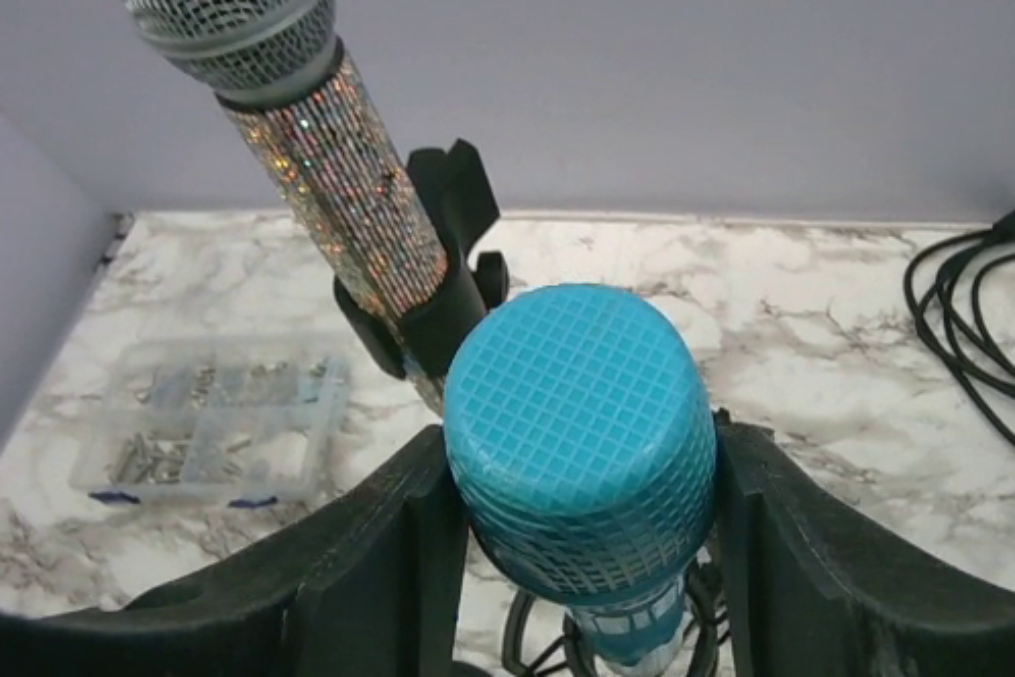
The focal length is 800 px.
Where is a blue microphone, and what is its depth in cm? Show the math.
Location: (575, 414)
Opposite edges: (457, 481), (712, 481)
Apparent size = 712 - 457 = 255 px
True size ≈ 3.8 cm
Depth = focal length × true size / apparent size = 800 × 3.8 / 255 = 11.9 cm
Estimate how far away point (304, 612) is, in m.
0.069
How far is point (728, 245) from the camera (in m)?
0.700
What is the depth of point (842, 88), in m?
0.585
